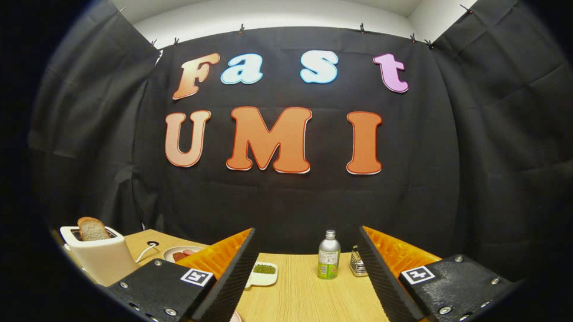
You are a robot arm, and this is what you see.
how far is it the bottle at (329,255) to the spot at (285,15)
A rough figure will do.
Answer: 169 cm.
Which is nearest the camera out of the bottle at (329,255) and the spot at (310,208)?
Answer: The bottle at (329,255).
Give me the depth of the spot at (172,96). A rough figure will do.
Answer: 100 cm.
